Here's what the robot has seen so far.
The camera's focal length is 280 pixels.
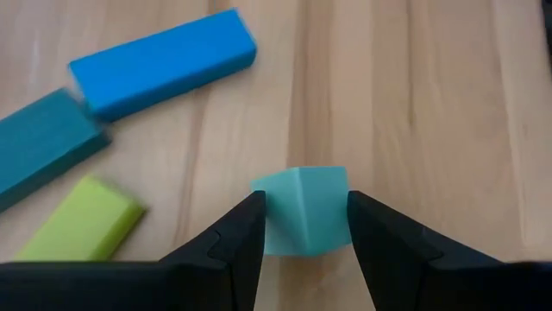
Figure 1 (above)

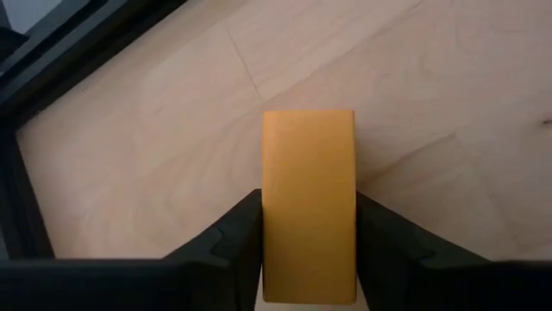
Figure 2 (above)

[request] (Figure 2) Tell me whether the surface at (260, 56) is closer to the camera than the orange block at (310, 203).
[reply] No
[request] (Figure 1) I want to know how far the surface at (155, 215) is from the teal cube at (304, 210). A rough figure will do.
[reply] 64 millimeters
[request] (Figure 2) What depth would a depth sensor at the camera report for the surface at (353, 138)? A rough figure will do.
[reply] 87 millimeters
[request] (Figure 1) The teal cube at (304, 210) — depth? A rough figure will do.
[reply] 94 millimeters
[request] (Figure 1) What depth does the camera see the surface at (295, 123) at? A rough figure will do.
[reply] 136 millimeters
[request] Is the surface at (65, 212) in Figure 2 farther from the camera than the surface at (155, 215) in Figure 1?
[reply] Yes
